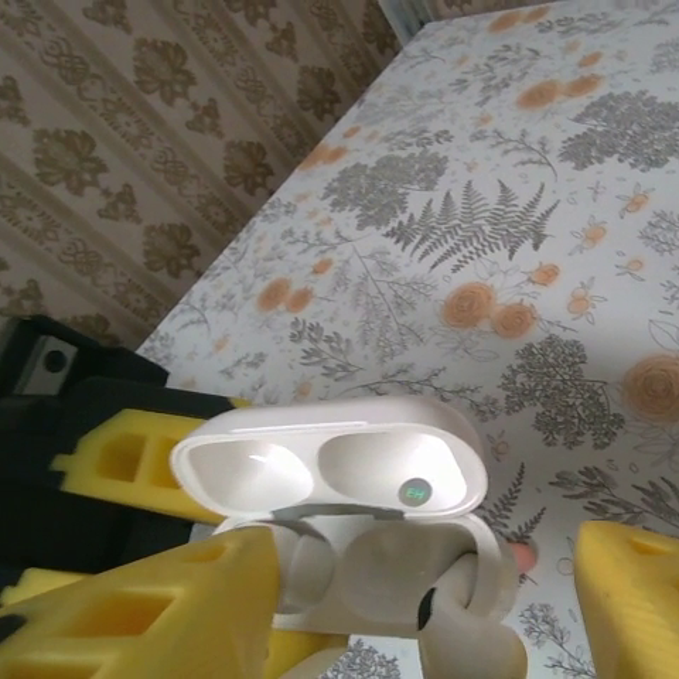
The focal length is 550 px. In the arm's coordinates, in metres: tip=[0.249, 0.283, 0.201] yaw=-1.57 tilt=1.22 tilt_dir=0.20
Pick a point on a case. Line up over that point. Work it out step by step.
Case: pixel (367, 487)
Where the gripper would land: (437, 557)
Offset right in the picture ≈ -0.007 m
Offset up in the picture ≈ 0.010 m
Picture right, in the arm's axes = (cos(yaw), sin(yaw)) = (cos(-1.57), sin(-1.57)) = (0.001, -1.000)
Picture up, in the arm's axes = (-sin(yaw), cos(yaw)) = (1.000, 0.001)
Move = offset right · picture right + offset up · picture up = -0.007 · (0.001, -1.000) + 0.010 · (1.000, 0.001) = (0.010, 0.007) m
Target = tip + move = (0.249, 0.283) + (0.010, 0.007) = (0.259, 0.290) m
Length of the move = √(0.010² + 0.007²) = 0.012 m
Already lined up (within 0.02 m)? 0.012 < 0.02, so yes
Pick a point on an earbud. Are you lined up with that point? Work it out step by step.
Earbud: pixel (464, 644)
Where the gripper would land: (437, 557)
Offset right in the picture ≈ 0.005 m
Offset up in the picture ≈ -0.015 m
Picture right, in the arm's axes = (cos(yaw), sin(yaw)) = (cos(-1.57), sin(-1.57)) = (0.001, -1.000)
Picture up, in the arm's axes = (-sin(yaw), cos(yaw)) = (1.000, 0.001)
Move = offset right · picture right + offset up · picture up = 0.005 · (0.001, -1.000) + (-0.015) · (1.000, 0.001) = (-0.015, -0.005) m
Target = tip + move = (0.249, 0.283) + (-0.015, -0.005) = (0.234, 0.278) m
Length of the move = √((-0.015)² + (-0.005)²) = 0.016 m
Lined up (within 0.02 m)? 0.016 < 0.02, so yes
